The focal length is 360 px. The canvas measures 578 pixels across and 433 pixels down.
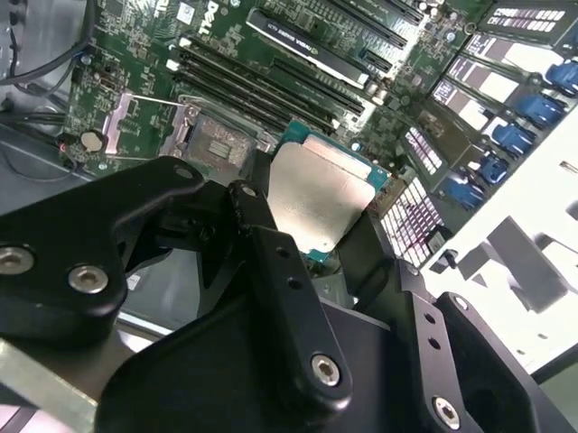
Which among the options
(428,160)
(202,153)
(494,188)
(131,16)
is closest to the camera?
(494,188)

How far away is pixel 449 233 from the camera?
0.712 ft

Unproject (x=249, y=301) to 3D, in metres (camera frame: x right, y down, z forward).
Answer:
(-0.008, 0.019, 0.079)

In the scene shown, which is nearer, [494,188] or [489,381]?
[489,381]

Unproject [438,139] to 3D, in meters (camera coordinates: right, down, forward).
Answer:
(0.111, -0.055, 0.262)

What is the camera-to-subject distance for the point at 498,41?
0.291 metres

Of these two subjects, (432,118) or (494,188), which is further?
(432,118)

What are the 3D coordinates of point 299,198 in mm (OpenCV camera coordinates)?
(5, -7, 143)

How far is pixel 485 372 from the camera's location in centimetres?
9.4

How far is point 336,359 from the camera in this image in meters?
0.064

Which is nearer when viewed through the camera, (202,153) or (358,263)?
(358,263)

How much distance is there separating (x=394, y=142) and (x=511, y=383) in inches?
10.90

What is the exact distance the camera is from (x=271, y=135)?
33.8 centimetres

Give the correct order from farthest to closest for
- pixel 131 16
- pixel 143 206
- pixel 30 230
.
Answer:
pixel 131 16, pixel 143 206, pixel 30 230

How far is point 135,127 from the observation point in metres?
0.341

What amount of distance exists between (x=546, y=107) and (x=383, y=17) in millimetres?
148

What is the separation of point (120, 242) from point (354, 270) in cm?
8.8

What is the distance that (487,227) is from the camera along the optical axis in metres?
0.204

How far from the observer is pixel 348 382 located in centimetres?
6.2

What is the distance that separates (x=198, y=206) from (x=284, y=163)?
45 mm

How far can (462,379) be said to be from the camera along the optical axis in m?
0.099

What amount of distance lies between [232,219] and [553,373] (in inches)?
91.15

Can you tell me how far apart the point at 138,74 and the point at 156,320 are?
0.213 m
